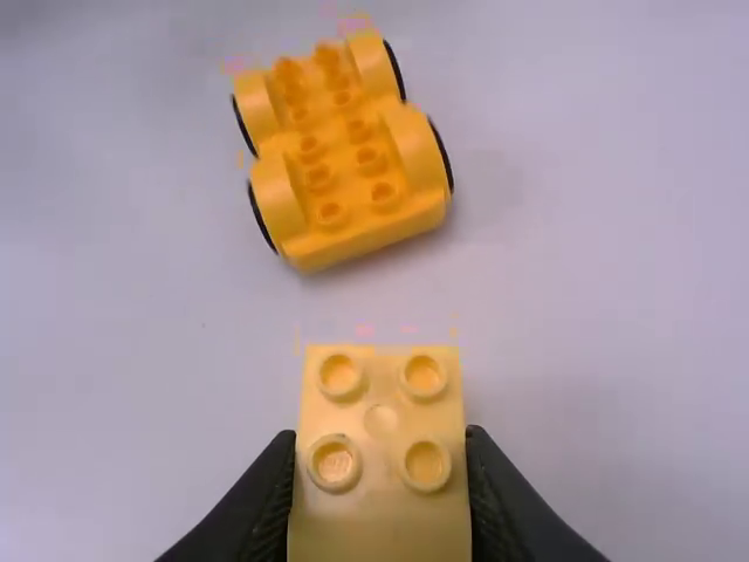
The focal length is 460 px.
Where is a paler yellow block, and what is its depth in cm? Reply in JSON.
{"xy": [380, 480], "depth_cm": 8.1}
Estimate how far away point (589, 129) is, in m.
0.161
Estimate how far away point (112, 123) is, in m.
0.222
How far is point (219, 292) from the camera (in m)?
0.157
